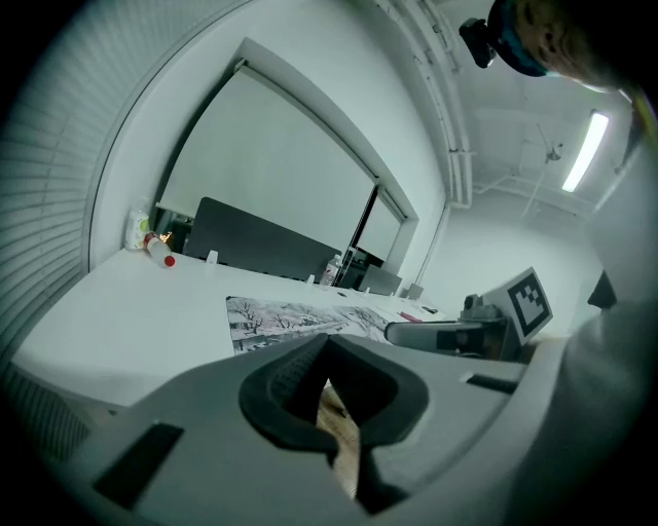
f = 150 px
**Distance between the surface at (346, 209) and the surface at (413, 302) please
Measure in inches. No need to be exact. Return JSON.**
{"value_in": 68}

**Distance between the surface at (278, 354) and the surface at (297, 280) please
Measure in inches. No need to be exact. Return JSON.**
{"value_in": 32}

**Distance between the surface at (227, 179) and the surface at (309, 267) please
Measure in inches. No need to be exact. Return JSON.**
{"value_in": 25}

